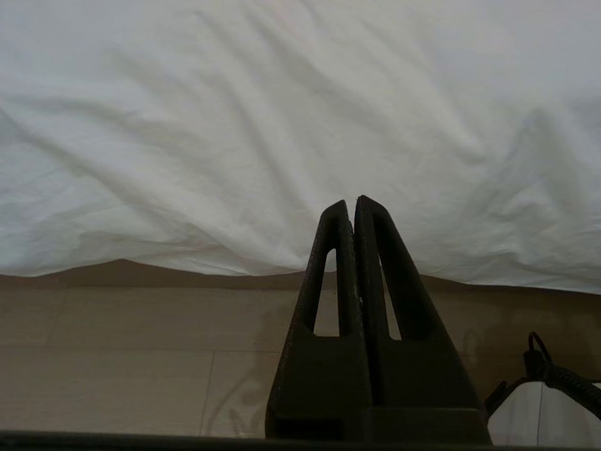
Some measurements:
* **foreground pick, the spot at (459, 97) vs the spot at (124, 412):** The spot at (459, 97).
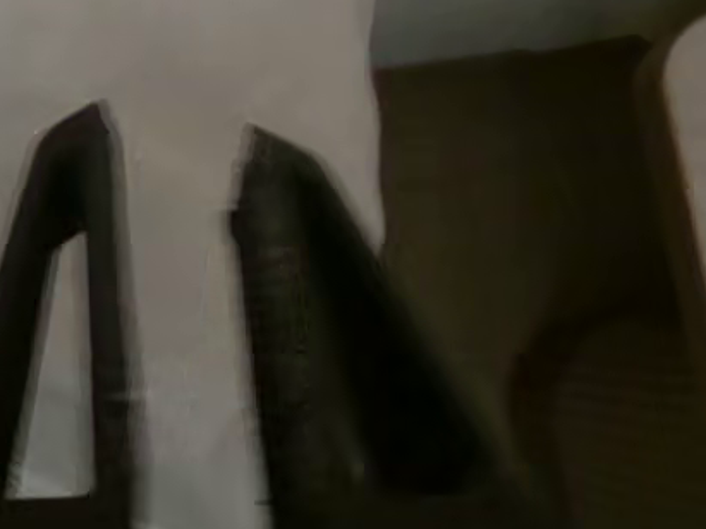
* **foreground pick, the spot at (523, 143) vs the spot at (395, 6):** The spot at (395, 6).
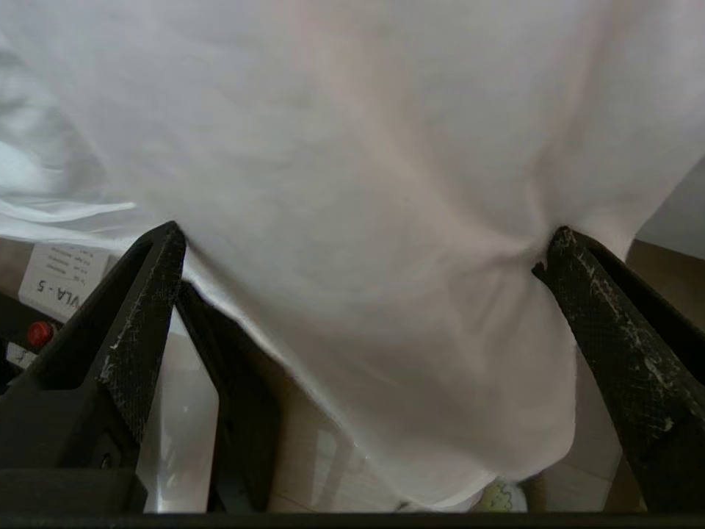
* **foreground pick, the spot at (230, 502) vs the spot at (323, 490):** The spot at (230, 502).
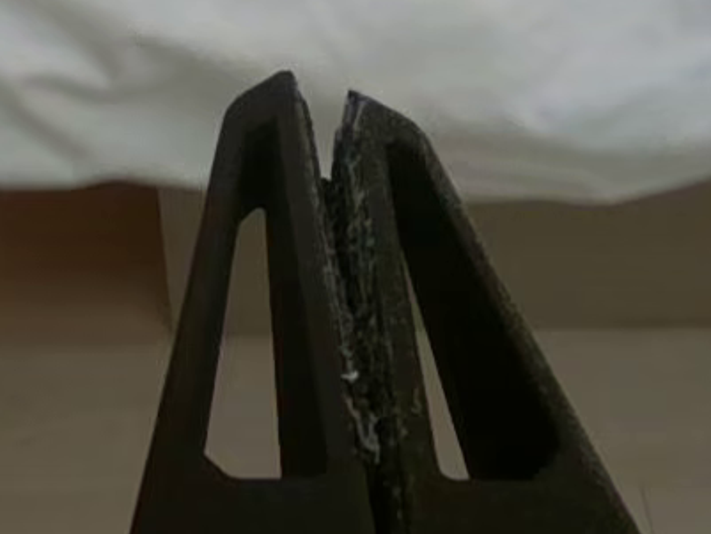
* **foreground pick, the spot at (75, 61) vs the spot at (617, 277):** The spot at (75, 61).
